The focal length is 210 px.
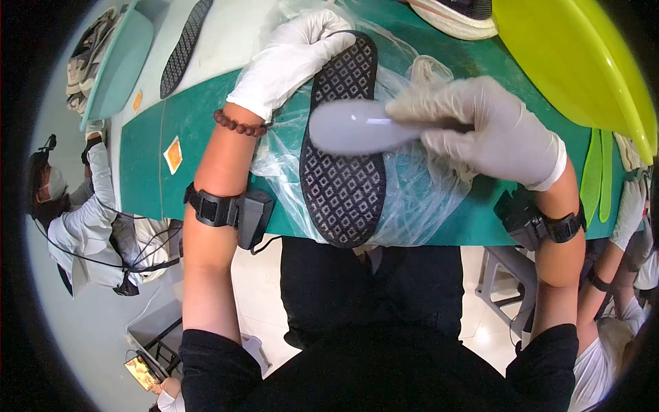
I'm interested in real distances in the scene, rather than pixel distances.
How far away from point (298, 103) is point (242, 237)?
165 mm

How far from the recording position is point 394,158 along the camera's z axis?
210mm

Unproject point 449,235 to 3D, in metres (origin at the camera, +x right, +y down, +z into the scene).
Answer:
(0.118, 0.036, 0.219)

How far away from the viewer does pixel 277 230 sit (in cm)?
24.8

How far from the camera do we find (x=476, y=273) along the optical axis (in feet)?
3.10

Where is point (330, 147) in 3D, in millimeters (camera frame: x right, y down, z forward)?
(-14, -52, 192)

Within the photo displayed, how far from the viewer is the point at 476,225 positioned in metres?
0.21

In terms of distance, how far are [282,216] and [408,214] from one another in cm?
14.4

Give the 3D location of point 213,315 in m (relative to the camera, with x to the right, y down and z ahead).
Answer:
(-0.152, 0.127, 0.179)

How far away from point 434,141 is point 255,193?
18.2 centimetres

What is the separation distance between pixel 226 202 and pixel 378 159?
17.0 cm

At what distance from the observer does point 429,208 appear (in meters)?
0.22

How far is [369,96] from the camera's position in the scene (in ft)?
0.66

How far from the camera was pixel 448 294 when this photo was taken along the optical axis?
1.181 feet

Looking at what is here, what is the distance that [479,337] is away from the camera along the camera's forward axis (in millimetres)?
985

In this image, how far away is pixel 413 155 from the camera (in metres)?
0.21
